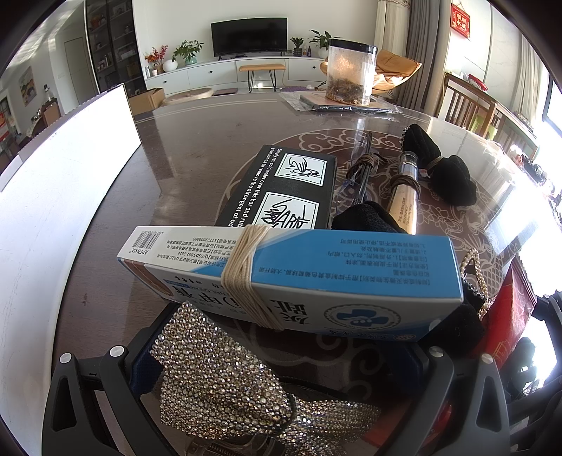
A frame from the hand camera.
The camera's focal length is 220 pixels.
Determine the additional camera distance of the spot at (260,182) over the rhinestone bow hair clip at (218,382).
70 mm

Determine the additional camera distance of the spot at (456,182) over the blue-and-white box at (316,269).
91 mm

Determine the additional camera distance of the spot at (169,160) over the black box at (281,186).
86 mm

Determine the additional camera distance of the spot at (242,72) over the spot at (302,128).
1656 mm

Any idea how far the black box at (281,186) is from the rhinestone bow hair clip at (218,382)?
106 mm

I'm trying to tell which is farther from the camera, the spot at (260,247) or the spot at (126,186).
The spot at (126,186)

